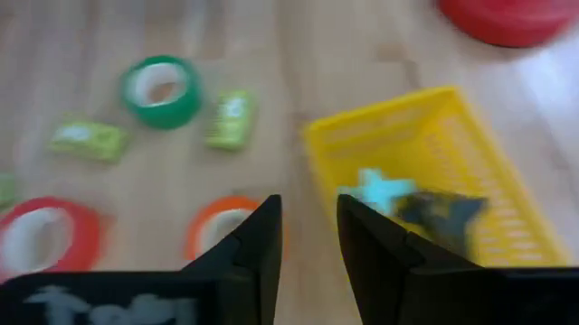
How far must the arm move sideways so the gripper is aligned with the yellow basket @ (414, 135)? A rough figure will do. Tell me briefly.
Approximately 92 mm right.
how far ahead of the gripper tips is the yellow basket @ (414, 135) along its axis
A rough figure will do. Tell me briefly.
Still 135 mm.
